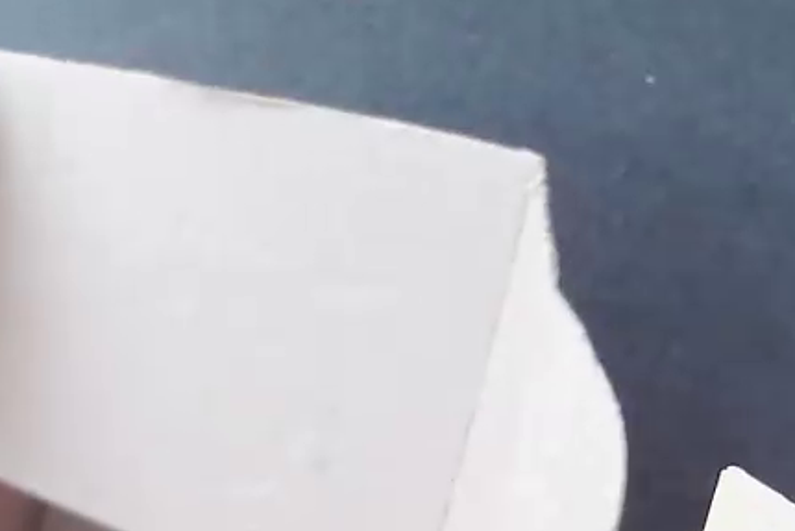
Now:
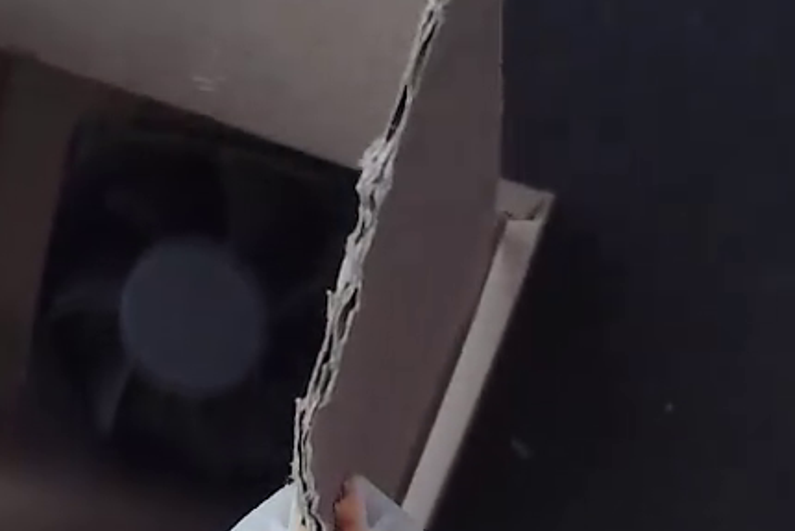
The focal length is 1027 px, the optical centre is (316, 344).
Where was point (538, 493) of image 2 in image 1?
out of view
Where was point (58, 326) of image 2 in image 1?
out of view
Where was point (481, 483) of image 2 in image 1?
out of view
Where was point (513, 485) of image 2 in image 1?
out of view
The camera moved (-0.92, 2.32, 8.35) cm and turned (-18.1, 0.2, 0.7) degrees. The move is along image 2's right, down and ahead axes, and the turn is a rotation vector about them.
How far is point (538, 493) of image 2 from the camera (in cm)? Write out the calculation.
Match in image 1: out of view, so can't triangulate
Depth ≈ 28.2 cm
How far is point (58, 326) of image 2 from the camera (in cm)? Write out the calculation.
Match in image 1: out of view, so can't triangulate
Depth ≈ 29.1 cm
